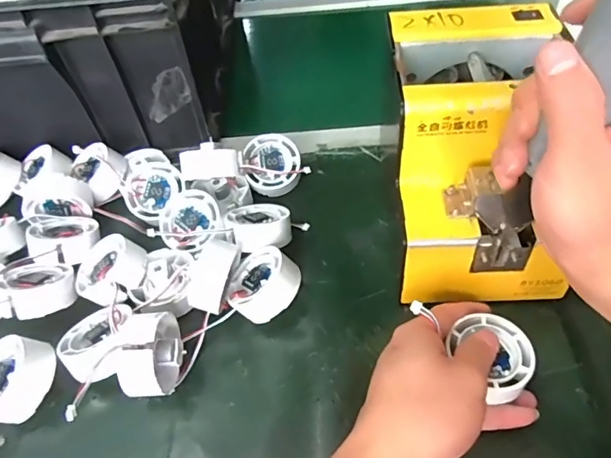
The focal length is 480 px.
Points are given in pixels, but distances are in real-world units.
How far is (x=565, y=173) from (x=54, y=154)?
44.7 cm

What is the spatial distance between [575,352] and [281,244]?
232mm

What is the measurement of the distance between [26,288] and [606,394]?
16.37 inches

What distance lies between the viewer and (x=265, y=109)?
95.3 centimetres

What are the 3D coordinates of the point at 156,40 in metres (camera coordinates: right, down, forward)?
(-0.126, -0.160, 0.413)

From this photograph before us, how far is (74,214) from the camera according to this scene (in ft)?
1.45

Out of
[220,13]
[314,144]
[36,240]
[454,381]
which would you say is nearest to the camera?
[454,381]

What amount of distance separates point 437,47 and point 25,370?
1.191ft

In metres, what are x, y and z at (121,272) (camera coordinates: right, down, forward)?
(-0.143, 0.033, 0.379)

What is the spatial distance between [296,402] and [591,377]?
0.660 ft

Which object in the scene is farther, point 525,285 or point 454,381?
point 525,285

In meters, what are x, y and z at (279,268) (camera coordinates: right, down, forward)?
(-0.018, 0.028, 0.351)

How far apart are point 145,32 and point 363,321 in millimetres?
297

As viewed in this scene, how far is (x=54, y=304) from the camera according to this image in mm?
377

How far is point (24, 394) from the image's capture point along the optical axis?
326 mm

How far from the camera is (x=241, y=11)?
734mm

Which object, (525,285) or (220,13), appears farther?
(220,13)

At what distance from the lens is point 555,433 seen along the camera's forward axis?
0.971 ft

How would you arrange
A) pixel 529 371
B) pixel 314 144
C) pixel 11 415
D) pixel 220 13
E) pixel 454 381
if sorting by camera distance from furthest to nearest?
1. pixel 220 13
2. pixel 314 144
3. pixel 11 415
4. pixel 529 371
5. pixel 454 381

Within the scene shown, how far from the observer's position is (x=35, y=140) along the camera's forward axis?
49.8 centimetres

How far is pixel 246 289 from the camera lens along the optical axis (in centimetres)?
36.7

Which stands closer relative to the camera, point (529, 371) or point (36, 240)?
point (529, 371)

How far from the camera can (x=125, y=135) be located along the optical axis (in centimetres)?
49.7
